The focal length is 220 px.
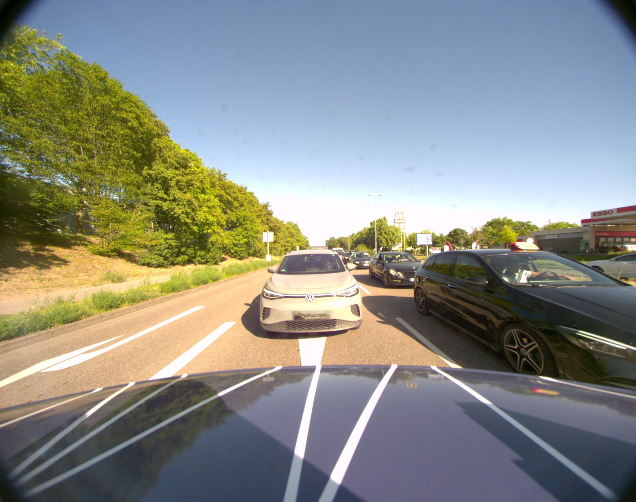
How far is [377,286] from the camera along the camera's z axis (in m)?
10.3

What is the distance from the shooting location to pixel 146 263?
1378cm

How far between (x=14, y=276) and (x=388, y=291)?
1432 cm

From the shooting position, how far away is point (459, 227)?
63.6 m

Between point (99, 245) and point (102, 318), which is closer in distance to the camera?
point (102, 318)

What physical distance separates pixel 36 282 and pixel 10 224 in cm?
518

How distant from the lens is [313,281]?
14.8ft

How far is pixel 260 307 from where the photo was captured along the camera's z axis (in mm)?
3865

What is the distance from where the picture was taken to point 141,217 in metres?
16.5

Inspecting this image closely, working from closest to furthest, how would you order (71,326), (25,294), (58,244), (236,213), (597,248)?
(71,326) < (25,294) < (58,244) < (236,213) < (597,248)

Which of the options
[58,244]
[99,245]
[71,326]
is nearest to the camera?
[71,326]

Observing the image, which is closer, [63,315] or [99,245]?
[63,315]

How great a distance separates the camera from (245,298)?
8538 millimetres

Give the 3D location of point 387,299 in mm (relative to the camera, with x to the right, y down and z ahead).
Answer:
(2287, 1551, 7477)

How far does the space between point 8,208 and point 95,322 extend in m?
9.14

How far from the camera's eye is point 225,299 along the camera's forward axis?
27.9 ft

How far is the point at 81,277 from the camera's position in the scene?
10.2m

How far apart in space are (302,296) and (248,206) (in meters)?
29.5

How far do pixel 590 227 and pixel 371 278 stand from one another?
45288 mm

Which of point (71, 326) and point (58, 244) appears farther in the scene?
point (58, 244)

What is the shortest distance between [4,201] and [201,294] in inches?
349

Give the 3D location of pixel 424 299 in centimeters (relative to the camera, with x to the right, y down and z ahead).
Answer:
(240, 105, 509)

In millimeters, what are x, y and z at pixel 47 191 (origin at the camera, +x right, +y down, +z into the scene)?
(-13423, -3053, 11040)
